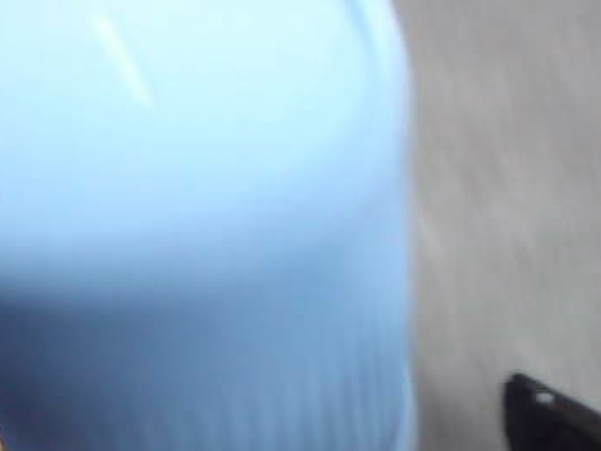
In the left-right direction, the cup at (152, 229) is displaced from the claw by 1.0 centimetres left.
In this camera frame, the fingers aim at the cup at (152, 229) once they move up.
